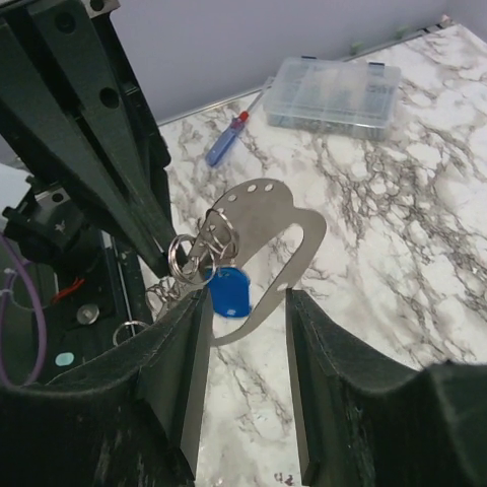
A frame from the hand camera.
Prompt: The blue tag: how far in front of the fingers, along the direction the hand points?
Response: 2.2 centimetres.

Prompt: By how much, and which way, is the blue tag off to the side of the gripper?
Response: 0.9 centimetres to the left.

